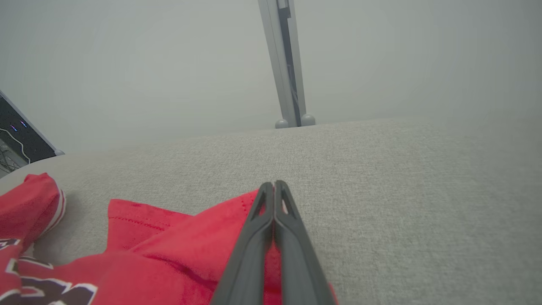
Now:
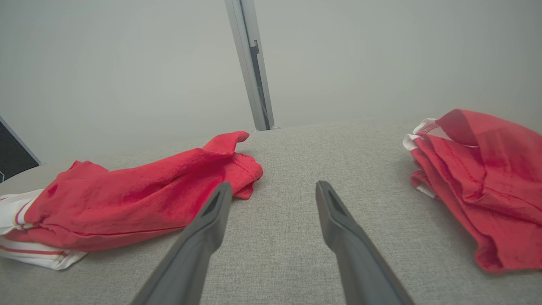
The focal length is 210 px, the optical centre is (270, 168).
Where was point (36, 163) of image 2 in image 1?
[52, 150]
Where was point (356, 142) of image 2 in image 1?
[465, 165]
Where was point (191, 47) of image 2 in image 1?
[202, 13]
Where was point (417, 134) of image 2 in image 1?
out of view
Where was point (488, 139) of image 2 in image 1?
out of view
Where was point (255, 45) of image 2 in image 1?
[285, 6]
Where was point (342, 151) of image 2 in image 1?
[444, 183]
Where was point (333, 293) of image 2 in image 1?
out of view
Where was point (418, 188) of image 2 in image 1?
out of view
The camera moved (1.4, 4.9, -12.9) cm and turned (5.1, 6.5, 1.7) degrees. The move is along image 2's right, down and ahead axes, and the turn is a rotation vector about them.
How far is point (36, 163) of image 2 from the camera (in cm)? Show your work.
Same point in image 1: (52, 150)
Lens distortion: too large to triangulate
Estimated depth ~ 88.4 cm
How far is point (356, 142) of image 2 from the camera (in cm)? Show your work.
Same point in image 1: (465, 165)
Lens distortion: too large to triangulate
Estimated depth ~ 31.9 cm
